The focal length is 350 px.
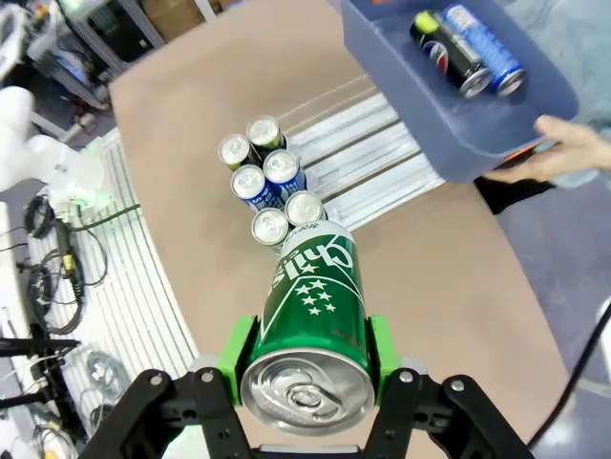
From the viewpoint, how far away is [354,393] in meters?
0.106

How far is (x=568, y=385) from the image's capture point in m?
0.477

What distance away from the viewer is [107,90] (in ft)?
5.468

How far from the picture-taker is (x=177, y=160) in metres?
0.678

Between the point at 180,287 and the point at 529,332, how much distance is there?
0.659 meters

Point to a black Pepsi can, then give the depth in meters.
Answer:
(447, 53), 0.338 meters

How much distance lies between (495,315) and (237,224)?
0.500 m

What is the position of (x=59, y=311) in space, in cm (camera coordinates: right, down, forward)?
(-71.7, 21.9, 80.9)

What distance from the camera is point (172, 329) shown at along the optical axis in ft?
2.459

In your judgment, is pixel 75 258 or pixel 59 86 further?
pixel 59 86

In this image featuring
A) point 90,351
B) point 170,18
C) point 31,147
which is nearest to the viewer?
point 31,147

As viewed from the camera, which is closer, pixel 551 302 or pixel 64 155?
pixel 64 155

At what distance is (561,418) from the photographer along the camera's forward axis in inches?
18.68

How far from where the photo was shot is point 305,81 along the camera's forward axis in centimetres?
66.7

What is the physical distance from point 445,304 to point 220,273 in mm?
406

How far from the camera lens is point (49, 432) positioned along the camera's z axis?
0.699 meters

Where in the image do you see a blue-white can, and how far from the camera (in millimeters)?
(483,47), 328 millimeters

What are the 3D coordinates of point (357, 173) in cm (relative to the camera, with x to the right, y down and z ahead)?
(9.6, -11.3, 60.7)

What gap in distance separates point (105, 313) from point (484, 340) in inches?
34.67
